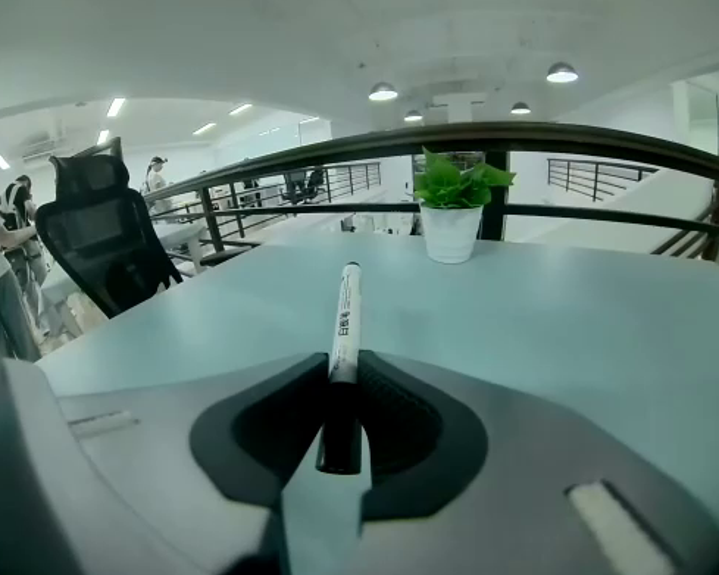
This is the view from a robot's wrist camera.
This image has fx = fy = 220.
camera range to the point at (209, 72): 1741 mm
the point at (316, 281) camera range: 365 mm
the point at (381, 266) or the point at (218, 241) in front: The point at (381, 266)
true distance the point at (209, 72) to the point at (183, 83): 410 mm
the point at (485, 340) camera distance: 223 mm
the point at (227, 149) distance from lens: 5082 mm
